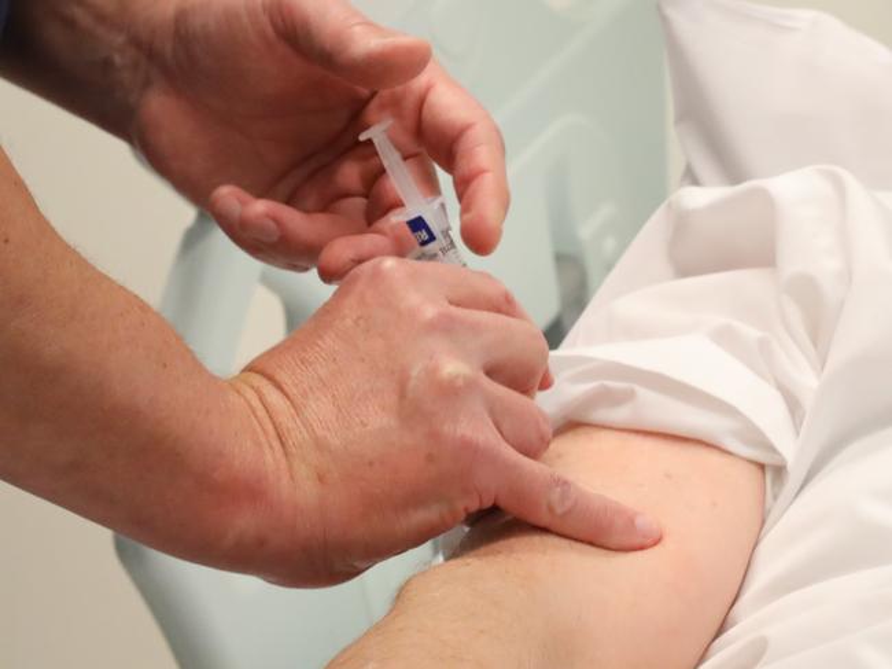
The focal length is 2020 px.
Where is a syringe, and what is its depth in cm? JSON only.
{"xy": [416, 203], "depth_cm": 66.7}
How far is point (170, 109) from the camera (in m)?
0.735
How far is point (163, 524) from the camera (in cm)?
58.8
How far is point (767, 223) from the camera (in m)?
0.744
